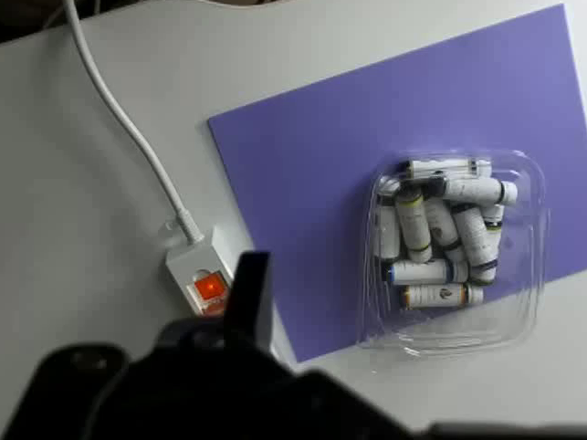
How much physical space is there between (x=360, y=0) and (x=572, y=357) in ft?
1.408

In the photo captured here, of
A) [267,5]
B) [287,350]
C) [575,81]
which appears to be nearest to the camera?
[267,5]

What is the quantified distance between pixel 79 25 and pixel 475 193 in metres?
0.355

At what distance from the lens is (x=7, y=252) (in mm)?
609

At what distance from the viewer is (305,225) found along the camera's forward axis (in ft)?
2.032

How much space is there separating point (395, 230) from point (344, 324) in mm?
117

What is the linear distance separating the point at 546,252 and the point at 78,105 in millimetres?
455

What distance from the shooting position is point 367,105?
58.5 cm

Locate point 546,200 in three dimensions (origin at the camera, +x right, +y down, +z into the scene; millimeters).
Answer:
(242, -19, 630)

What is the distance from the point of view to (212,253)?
0.582 m

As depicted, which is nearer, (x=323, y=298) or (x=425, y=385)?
(x=323, y=298)

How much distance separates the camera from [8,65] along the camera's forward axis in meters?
0.556

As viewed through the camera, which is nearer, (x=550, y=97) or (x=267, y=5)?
(x=267, y=5)

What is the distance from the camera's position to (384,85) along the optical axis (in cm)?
58.1

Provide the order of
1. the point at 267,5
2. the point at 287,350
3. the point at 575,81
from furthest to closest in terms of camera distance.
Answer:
the point at 287,350
the point at 575,81
the point at 267,5

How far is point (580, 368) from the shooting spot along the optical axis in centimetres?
69.9

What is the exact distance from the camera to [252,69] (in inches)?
22.40

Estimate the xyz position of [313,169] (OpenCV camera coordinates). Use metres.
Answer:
(0.018, -0.046, 0.601)

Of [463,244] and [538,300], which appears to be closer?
[463,244]

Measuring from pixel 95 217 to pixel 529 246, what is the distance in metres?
0.408

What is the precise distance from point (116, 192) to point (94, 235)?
46mm

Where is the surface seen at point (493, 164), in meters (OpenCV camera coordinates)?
(0.186, -0.051, 0.611)

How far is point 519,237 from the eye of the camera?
2.091ft
